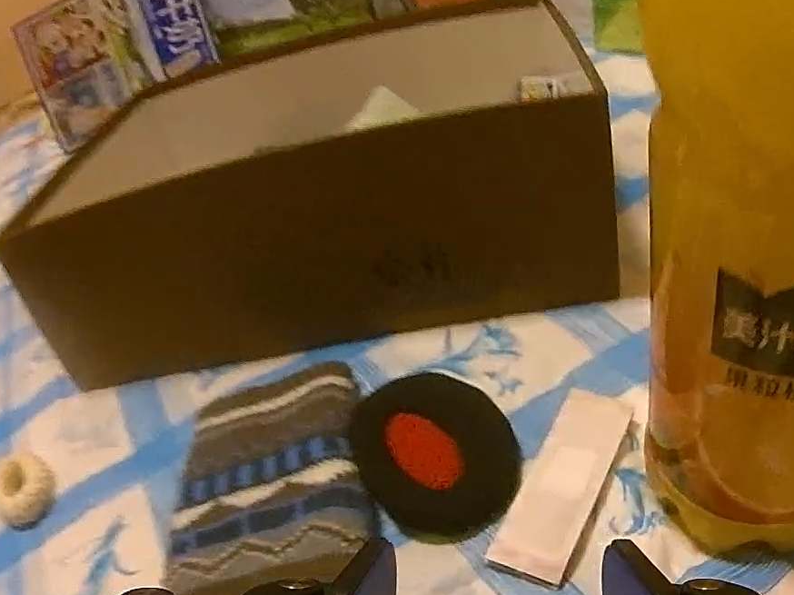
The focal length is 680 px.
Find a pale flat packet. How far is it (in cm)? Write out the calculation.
Location: (562, 490)
Edges: (525, 467), (600, 503)
Span in pixels = √((600 - 525)² + (503 - 467)²) = 83 px
Real span ≈ 3.4 cm
Distance from the camera = focal length · real span / span in pixels = 680 · 3.4 / 83 = 27.9 cm
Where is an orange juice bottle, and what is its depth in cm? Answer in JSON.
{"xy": [792, 173], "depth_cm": 13.5}
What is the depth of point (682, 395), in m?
0.204
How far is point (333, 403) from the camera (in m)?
0.300
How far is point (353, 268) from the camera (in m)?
0.328
